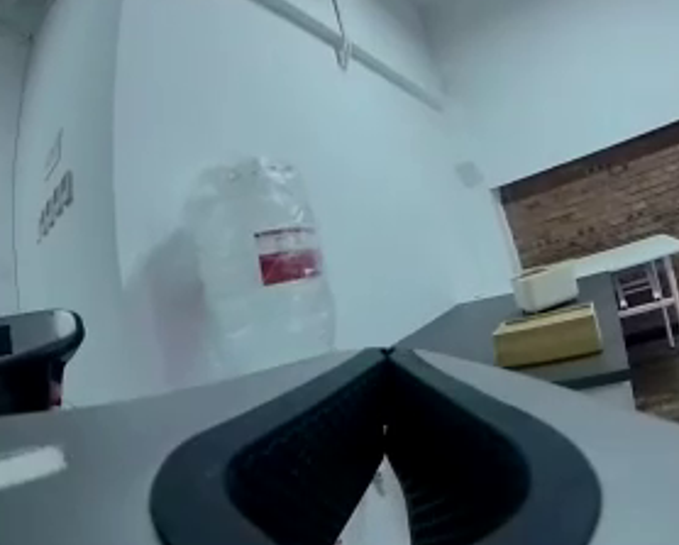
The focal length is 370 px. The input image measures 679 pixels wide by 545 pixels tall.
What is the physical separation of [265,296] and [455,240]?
1.681 meters

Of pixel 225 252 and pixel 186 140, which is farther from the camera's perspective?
pixel 186 140

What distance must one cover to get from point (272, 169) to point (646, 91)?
253.1 cm

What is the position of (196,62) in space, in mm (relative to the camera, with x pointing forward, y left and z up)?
(924, 429, 576)

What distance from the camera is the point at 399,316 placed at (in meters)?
1.452

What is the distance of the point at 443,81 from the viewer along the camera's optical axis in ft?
8.485

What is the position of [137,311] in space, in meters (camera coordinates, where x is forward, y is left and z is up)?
(0.735, 0.407, -0.090)

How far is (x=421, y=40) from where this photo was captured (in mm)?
2451

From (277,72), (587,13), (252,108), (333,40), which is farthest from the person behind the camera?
(587,13)

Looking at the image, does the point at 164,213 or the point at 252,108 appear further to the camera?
the point at 252,108

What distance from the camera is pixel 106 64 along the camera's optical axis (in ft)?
2.560

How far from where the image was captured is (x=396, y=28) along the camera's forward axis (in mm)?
2112

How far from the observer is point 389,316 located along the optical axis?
1.406 metres

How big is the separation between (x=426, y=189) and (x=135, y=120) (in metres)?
1.523

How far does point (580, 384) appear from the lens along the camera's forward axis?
0.571 metres

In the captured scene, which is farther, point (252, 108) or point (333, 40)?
point (333, 40)

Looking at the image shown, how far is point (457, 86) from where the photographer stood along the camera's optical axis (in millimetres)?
2515

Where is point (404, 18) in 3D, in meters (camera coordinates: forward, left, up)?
(2.273, -0.443, 1.867)

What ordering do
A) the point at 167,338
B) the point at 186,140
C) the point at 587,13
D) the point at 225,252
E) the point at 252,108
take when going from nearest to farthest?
the point at 225,252
the point at 167,338
the point at 186,140
the point at 252,108
the point at 587,13

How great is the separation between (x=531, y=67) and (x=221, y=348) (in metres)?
2.671

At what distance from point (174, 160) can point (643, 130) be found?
8.609 feet

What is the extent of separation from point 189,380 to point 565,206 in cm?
253.1

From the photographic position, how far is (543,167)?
2.250m
